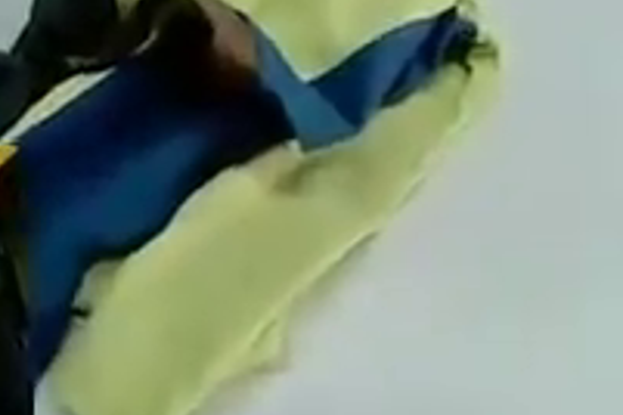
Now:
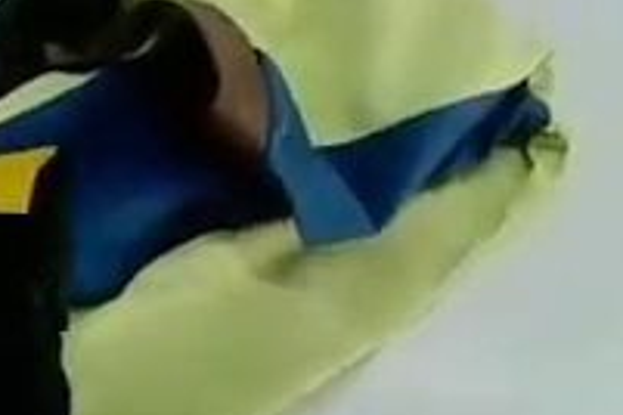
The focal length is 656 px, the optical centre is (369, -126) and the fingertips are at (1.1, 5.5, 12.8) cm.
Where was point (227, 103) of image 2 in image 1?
[226, 59]
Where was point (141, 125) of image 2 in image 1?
[157, 96]
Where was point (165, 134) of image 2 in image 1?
[178, 98]
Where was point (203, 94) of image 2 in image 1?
[205, 57]
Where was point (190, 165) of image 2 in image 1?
[204, 115]
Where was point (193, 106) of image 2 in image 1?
[200, 70]
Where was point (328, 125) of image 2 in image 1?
[306, 64]
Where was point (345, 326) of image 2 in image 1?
[350, 214]
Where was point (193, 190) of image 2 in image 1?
[210, 133]
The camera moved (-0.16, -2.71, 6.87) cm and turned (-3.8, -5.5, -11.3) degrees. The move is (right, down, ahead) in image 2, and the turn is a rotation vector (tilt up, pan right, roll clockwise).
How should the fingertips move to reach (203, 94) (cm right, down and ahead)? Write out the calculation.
Match in image 1: (205, 57)
Lens distortion: large, but it mostly cancels out here
Without the rotation = (205, 57) rotated by (3.8, 5.5, 11.3) degrees = (245, -20)
Shift in y = -20 - 94 = -114 px
Pixels from centre = -20 - (-126) = 106 px
Depth = (focal length * move down - pixels from centre * move ahead) / shift = (656 * (-2.71) - 106 * 6.87) / (-114) = (-1777.76 - 728.22) / (-114) = -2505.98 / (-114) = 22.0 cm
Right of the camera ~ -6.0 cm
Down from the camera ~ 7.9 cm
From the fingertips = (right, down, depth) - fingertips = (-6.0, 7.9, 22.0) - (1.1, 5.5, 12.8) = (-7.1, 2.4, 9.2) cm
Between the fingers? no
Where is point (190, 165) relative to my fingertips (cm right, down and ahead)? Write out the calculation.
Match in image 1: (204, 115)
Lens distortion: too large to triangulate
Estimated depth ~ 20.2 cm
Right of the camera ~ -6.1 cm
Down from the camera ~ 9.9 cm
From the fingertips = (right, down, depth) - fingertips = (-6.1, 9.9, 20.2) - (1.1, 5.5, 12.8) = (-7.2, 4.4, 7.4) cm
Between the fingers? no
